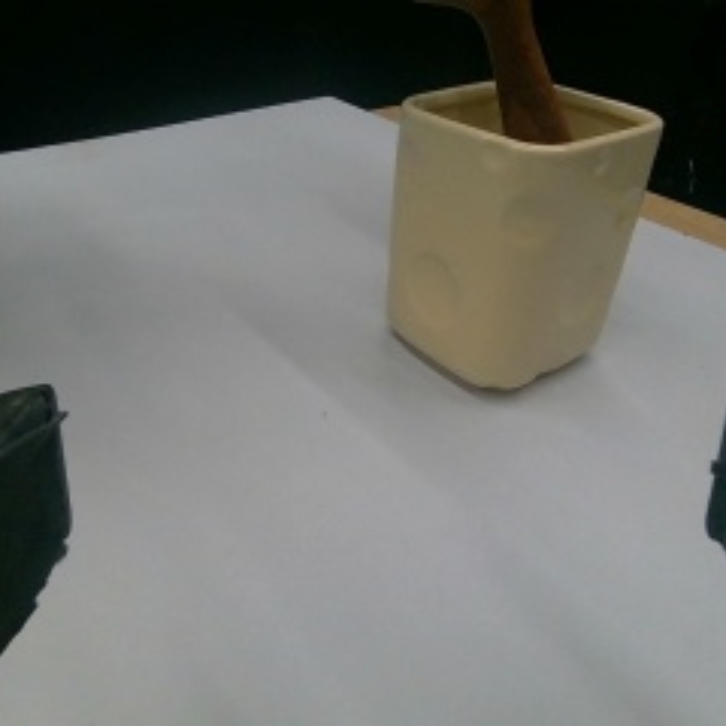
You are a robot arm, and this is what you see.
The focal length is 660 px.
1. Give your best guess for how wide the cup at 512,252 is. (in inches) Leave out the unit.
3.8
